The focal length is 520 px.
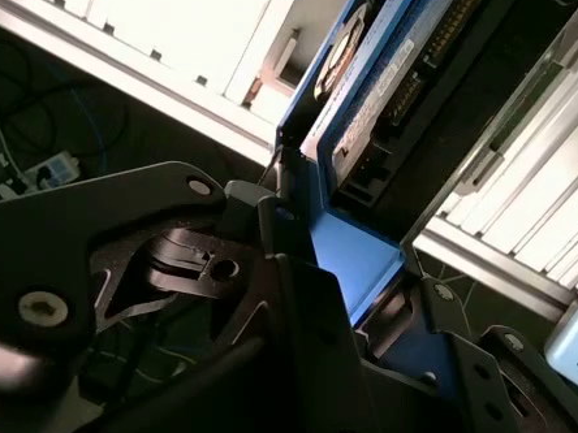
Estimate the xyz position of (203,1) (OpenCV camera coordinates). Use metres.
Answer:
(-0.064, -0.160, 0.394)

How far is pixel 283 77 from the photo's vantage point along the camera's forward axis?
0.378m

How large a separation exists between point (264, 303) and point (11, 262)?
1.62 inches

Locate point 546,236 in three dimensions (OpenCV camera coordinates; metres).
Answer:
(0.235, 0.018, 0.467)

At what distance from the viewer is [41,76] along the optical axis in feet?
4.139

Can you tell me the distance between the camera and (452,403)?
0.087 metres

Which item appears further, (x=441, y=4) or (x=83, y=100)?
(x=83, y=100)

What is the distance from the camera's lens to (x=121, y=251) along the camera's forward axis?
0.300ft

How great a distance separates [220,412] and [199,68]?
0.381 metres

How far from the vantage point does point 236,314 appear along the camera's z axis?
0.102m

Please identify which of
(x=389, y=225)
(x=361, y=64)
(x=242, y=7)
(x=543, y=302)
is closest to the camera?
(x=389, y=225)

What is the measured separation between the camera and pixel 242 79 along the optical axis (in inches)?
16.45

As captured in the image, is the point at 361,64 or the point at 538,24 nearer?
the point at 538,24

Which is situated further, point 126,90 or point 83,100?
point 83,100

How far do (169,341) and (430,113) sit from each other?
59.59 inches

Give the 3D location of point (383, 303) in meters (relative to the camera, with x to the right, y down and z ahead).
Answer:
(0.025, 0.023, 0.134)

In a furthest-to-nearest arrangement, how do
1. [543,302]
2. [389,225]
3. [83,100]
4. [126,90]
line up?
[83,100] > [543,302] > [126,90] > [389,225]

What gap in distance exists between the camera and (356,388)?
0.247ft

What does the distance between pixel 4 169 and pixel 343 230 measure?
57.38 inches

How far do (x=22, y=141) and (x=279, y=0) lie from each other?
1156 millimetres

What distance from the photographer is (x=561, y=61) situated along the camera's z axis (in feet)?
1.219

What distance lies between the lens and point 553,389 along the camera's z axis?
0.354ft

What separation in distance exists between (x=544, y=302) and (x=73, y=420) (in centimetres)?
51.9
